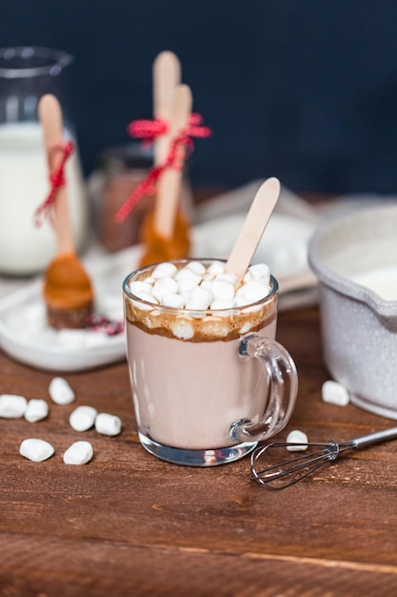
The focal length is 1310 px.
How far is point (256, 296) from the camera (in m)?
0.70
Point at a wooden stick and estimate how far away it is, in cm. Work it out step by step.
Position in the image: (53, 162)
Edge pixels: (48, 93), (67, 252)
Apparent span = sqrt((67 - 48)^2 + (252 - 93)^2) = 160 px
True span: about 9.9 cm
Depth = focal length * true span / apparent span = 1310 * 9.9 / 160 = 81.1 cm
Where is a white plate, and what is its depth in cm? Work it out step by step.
Position in the image: (269, 248)
Edge pixels: (192, 235), (307, 246)
Apparent span = sqrt((307 - 192)^2 + (246 - 235)^2) = 116 px
True span: about 8.6 cm
Depth = focal length * true span / apparent span = 1310 * 8.6 / 116 = 97.1 cm
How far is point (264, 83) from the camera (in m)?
1.09
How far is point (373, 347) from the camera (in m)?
0.75
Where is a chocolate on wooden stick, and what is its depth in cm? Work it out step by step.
Position in the image: (67, 261)
Edge pixels: (48, 93), (70, 326)
Apparent span = sqrt((70 - 48)^2 + (326 - 93)^2) = 234 px
True span: about 15.2 cm
Depth = focal length * true span / apparent span = 1310 * 15.2 / 234 = 85.1 cm
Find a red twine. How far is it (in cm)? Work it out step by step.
Position in the image: (170, 158)
Edge pixels: (115, 220), (192, 113)
Apparent span = sqrt((192 - 115)^2 + (220 - 113)^2) = 132 px
True span: about 8.7 cm
Depth = focal length * true span / apparent span = 1310 * 8.7 / 132 = 86.3 cm
